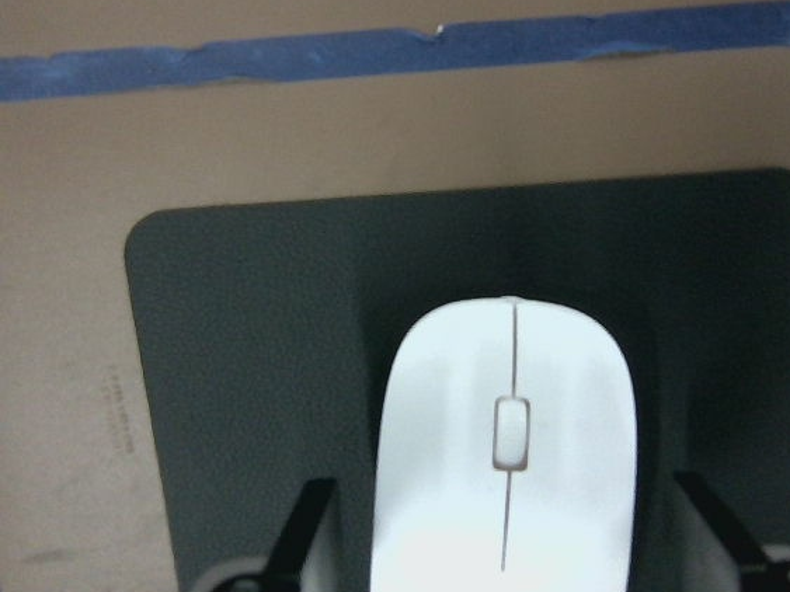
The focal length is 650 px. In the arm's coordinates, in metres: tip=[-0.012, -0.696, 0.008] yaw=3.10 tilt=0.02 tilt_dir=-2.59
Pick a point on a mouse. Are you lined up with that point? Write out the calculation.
Mouse: pixel (507, 479)
Going straight down, the gripper lands at: (499, 500)
Gap right in the image ≈ 0.001 m
Gap up in the image ≈ 0.011 m
Image right, in the arm's axes = (cos(yaw), sin(yaw)) = (cos(3.10), sin(3.10)) = (-0.999, 0.042)
Image up, in the arm's axes = (-sin(yaw), cos(yaw)) = (-0.042, -0.999)
Move = gap right · image right + gap up · image up = 0.001 · (-0.999, 0.042) + 0.011 · (-0.042, -0.999) = (-0.001, -0.011) m
Target = tip + move = (-0.012, -0.696) + (-0.001, -0.011) = (-0.013, -0.707) m
Length of the move = √((-0.001)² + (-0.011)²) = 0.011 m
Lined up (within 0.02 m)? 0.011 < 0.02, so yes
